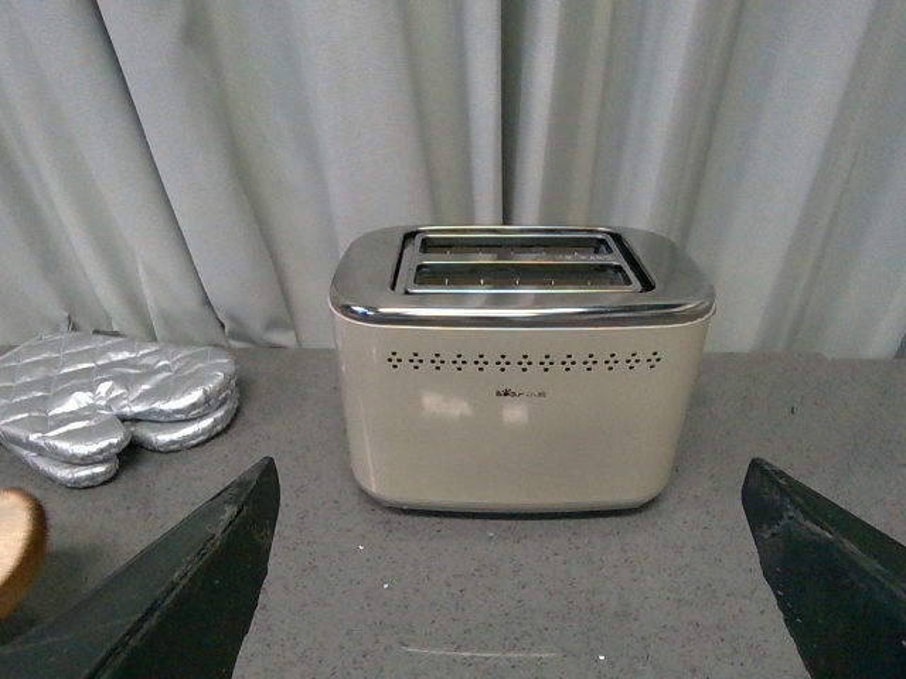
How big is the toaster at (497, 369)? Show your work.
Physical size ≈ 23.3 cm
Edges: (340, 369), (697, 369)
Apparent size = 697 - 340 = 357 px
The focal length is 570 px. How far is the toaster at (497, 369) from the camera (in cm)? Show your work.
Depth = focal length · physical size / apparent size = 570 · 23.3 / 357 = 37.2 cm
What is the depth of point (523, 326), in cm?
33.6
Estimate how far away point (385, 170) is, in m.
0.529
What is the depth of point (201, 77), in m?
0.495
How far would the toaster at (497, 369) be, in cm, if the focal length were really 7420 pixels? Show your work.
Depth = focal length · physical size / apparent size = 7420 · 23.3 / 357 = 484.3 cm
